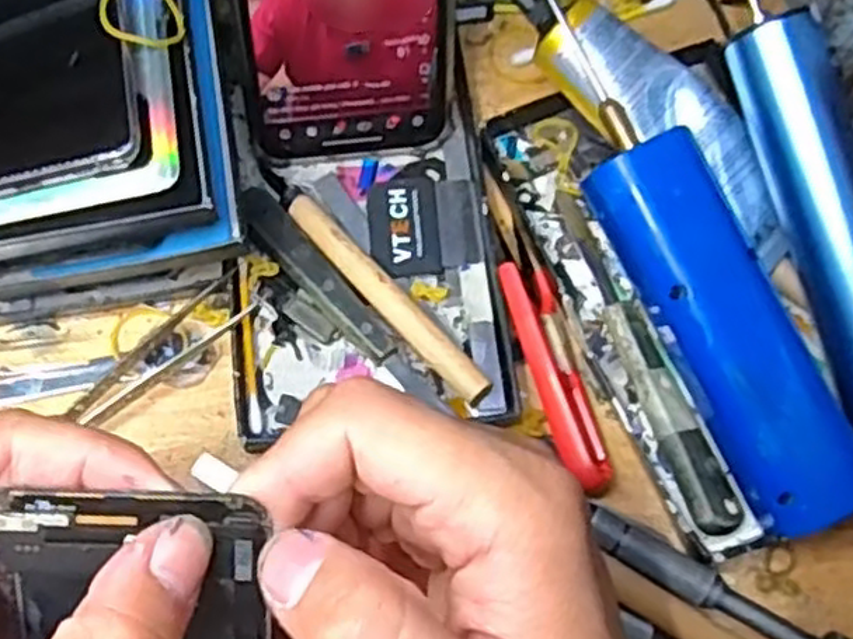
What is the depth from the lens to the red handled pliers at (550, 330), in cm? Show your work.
Edge pixels: (485, 163), (598, 496)
Physical size parallel to the image plane ~ 12.5 cm
Size in pixels = sqrt((598 - 485)**2 + (496 - 163)**2) = 352 px
Focal length ~ 900 px
Depth = focal length * physical size / size in pixels = 900 * 12.5 / 352 = 32.0 cm
